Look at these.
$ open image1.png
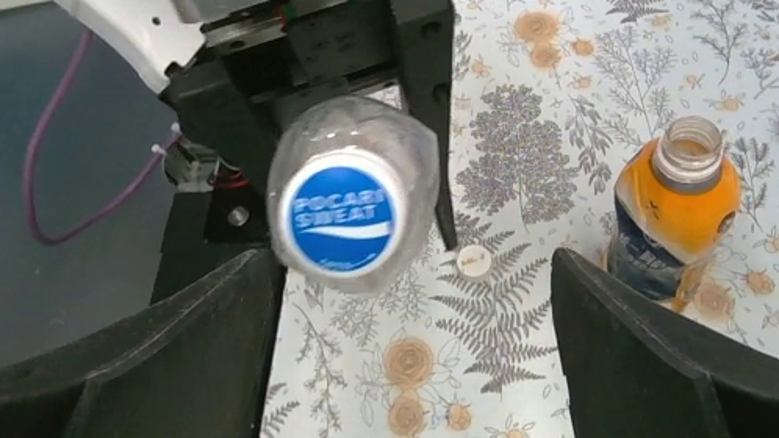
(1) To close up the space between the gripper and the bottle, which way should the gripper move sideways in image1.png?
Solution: Right
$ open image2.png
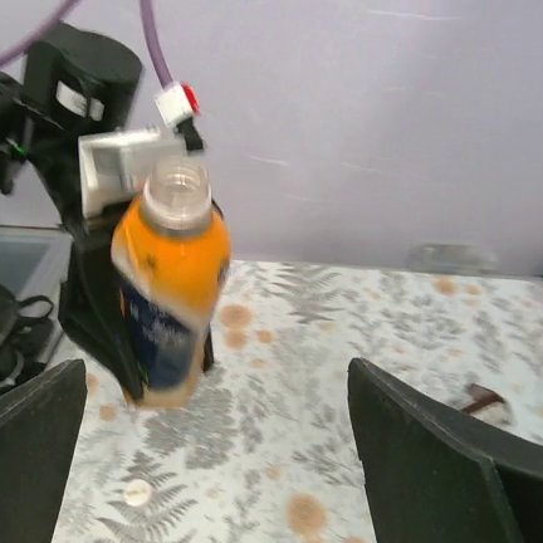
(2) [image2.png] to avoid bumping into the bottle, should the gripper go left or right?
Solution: Right
